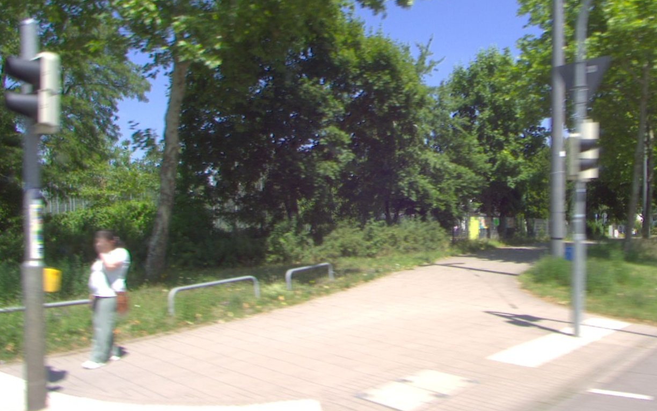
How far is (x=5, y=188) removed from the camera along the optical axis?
27373 millimetres

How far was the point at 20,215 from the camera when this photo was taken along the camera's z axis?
24.0 m

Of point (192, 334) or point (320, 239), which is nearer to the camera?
point (192, 334)

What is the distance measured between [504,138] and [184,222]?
17.3 metres

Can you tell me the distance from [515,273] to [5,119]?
21.5 m

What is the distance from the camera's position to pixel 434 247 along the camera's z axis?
20.6 meters

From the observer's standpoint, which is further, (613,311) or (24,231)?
(24,231)

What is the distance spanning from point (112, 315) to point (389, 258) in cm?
1274

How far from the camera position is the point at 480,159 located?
77.7 ft

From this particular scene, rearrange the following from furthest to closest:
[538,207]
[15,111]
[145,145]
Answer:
[538,207]
[15,111]
[145,145]

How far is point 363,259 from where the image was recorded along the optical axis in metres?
17.4

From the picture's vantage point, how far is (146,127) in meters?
12.8

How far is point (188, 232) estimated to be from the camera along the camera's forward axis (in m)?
18.2

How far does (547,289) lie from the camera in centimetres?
1097

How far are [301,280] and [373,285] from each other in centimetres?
167

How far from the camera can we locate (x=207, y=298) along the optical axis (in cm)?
936

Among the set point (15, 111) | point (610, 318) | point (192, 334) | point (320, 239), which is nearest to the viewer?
point (192, 334)

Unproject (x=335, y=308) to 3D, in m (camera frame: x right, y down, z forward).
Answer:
(0.13, 1.77, 9.41)

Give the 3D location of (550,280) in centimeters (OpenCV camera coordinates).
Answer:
(508, 164, 1150)

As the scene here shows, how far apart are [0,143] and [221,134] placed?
1002 cm

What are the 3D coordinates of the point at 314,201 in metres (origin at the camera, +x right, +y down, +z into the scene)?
(-0.48, -0.11, 19.45)

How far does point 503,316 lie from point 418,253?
1070 centimetres

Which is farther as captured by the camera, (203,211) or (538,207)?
(538,207)
